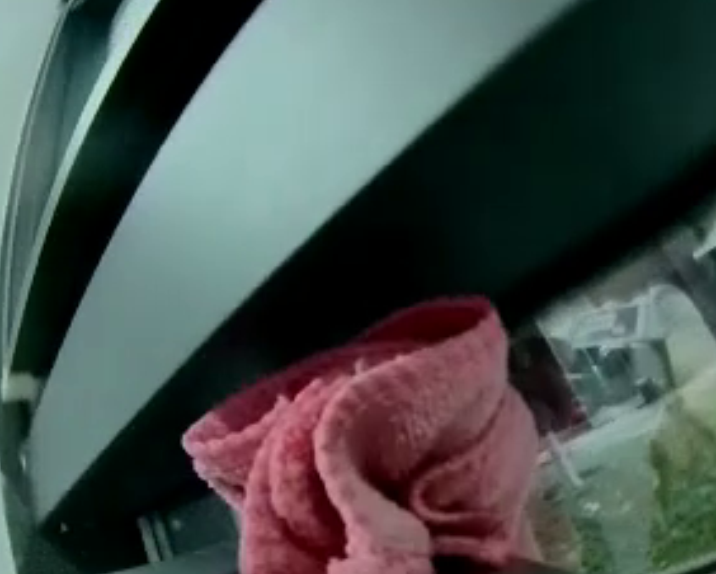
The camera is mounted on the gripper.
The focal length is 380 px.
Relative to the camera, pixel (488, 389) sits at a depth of eight centimetres.
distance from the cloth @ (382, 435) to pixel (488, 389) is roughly three centimetres
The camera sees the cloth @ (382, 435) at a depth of seven centimetres.
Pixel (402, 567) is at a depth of six centimetres.
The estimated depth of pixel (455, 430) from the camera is eight centimetres.
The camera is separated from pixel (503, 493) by eight centimetres.
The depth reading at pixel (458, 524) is seven centimetres.
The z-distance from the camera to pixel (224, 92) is eight centimetres.
